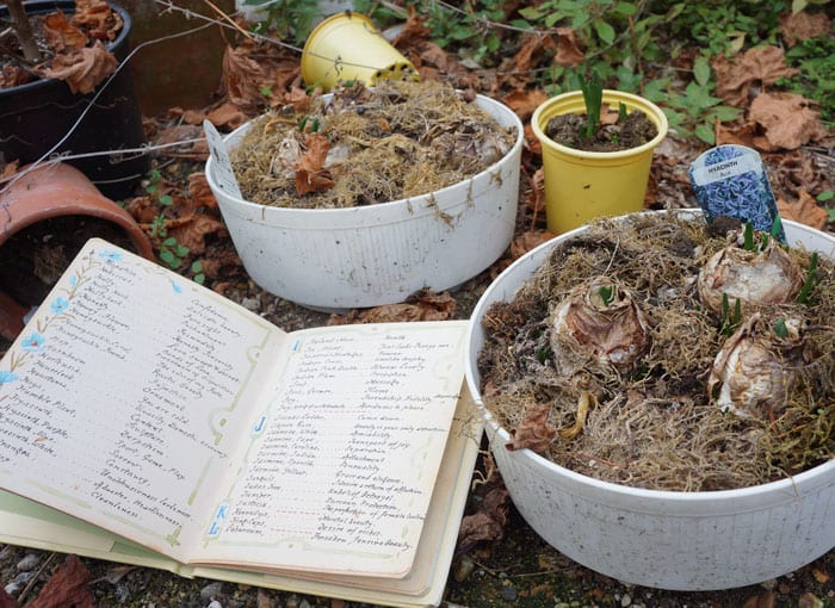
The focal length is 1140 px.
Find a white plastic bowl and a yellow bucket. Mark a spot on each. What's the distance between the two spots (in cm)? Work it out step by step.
White plastic bowl: pixel (378, 236), depth ≈ 87.7 cm
Yellow bucket: pixel (592, 169), depth ≈ 90.6 cm
Gap across the image ≈ 17.8 cm
Depth gap = 90.6 - 87.7 = 2.9 cm
Straight-line distance = √(gap across the image² + depth gap²) = √(17.8² + 2.9²) = 18.0 cm
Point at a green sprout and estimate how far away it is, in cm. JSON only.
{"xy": [592, 101], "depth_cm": 90.7}
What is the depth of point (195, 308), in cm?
83.9
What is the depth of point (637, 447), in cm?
67.6
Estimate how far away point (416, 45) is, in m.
1.223
